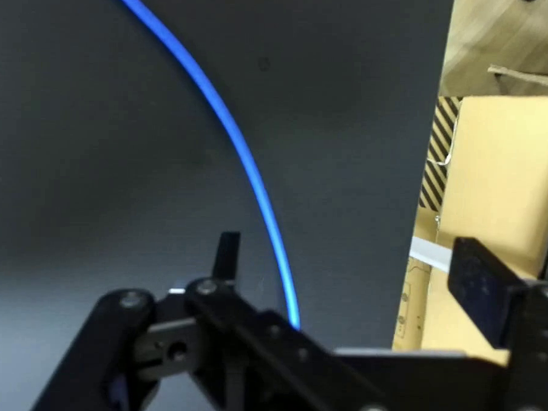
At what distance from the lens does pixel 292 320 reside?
0.893 ft

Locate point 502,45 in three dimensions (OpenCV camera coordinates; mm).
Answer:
(767, -539, 1510)

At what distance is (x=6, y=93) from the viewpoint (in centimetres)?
18.0

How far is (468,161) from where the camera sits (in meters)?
1.11

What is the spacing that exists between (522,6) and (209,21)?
1664 millimetres

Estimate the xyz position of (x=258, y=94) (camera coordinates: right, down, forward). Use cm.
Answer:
(-0.8, -5.8, 23.4)

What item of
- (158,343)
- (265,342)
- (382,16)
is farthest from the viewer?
(382,16)

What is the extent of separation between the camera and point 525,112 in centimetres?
101.5

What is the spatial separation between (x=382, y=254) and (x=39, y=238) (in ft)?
0.69

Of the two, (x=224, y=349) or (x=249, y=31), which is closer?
(x=224, y=349)

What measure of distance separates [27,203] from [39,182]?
0.01 metres

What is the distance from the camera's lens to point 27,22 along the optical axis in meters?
0.18

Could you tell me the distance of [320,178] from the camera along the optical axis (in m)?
0.27

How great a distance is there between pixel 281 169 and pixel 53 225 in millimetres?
120

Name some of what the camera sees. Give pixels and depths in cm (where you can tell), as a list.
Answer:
- black worktop [28,136]: 18.7 cm
- blue Ethernet cable [234,131]
- cardboard box [512,160]: 102.5 cm

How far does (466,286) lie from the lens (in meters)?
0.15

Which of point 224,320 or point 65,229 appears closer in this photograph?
point 224,320

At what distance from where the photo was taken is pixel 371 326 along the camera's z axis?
12.52 inches
